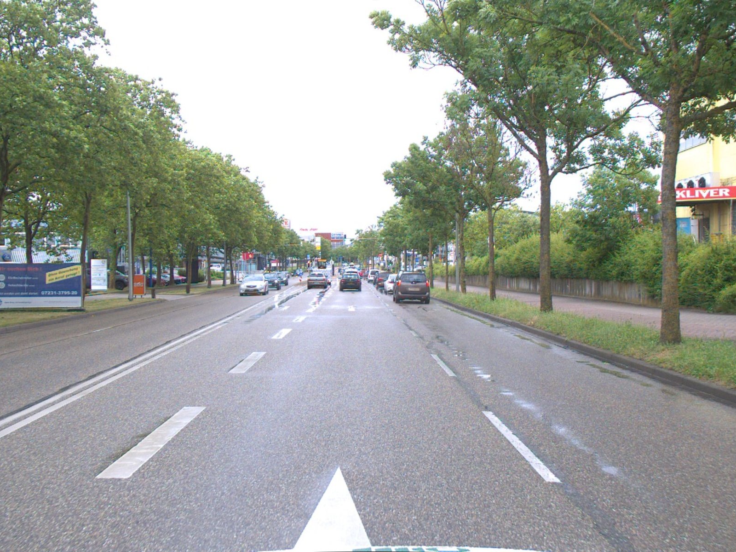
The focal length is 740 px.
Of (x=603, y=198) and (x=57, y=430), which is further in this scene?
(x=603, y=198)

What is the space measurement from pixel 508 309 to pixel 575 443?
745 inches

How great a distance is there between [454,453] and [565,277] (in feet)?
117

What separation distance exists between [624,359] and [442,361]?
10.8ft

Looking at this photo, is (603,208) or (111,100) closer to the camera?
(111,100)

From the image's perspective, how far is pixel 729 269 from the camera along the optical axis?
2341 cm

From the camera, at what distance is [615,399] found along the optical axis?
9.32 meters

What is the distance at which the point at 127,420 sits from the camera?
25.8 feet

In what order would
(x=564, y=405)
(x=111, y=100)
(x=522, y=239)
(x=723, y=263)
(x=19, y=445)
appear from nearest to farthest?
(x=19, y=445), (x=564, y=405), (x=723, y=263), (x=111, y=100), (x=522, y=239)

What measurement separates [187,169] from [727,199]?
3154 centimetres

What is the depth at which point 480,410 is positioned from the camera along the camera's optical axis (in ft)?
27.8

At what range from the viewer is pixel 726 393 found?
9734mm

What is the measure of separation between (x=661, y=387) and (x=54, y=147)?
2178 centimetres

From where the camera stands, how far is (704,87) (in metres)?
14.0

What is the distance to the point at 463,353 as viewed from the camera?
1462cm

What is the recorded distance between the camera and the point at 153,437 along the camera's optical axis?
693 centimetres

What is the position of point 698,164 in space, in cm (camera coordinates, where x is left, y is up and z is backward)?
(-2085, 671, -4669)

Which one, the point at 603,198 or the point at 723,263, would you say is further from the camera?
the point at 603,198

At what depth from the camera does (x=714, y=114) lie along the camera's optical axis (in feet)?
43.6

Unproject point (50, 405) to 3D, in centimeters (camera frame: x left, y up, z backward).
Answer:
(368, -143, -863)

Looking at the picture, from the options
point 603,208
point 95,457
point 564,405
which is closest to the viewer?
point 95,457

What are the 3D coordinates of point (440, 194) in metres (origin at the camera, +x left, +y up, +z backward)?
(-3.94, 4.24, -40.37)

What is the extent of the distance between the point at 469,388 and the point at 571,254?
29.5 m
